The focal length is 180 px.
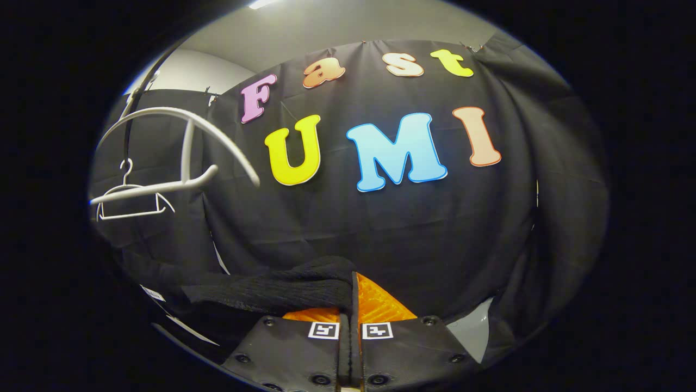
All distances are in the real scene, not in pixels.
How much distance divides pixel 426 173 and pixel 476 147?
253mm

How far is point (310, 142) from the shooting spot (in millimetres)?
669

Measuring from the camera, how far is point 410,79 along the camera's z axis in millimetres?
555

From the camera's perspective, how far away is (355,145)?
0.635 metres

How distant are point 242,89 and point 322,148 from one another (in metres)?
0.808

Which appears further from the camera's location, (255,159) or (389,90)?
(255,159)

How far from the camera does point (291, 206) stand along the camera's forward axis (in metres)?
0.680

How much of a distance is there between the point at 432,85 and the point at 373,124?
0.361 meters

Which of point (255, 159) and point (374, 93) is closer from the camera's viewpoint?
point (374, 93)

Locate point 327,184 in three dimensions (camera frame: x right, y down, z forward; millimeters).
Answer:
(-83, -68, 657)

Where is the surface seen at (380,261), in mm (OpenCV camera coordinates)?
(120, 269, 632)

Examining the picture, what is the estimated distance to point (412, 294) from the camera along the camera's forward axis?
62.3 cm

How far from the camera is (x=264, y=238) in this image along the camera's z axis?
27.26 inches

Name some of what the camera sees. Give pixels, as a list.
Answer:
- jacket (271, 291)

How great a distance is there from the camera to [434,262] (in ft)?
1.961

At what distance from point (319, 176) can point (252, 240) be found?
463mm

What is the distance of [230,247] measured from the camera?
0.723 metres
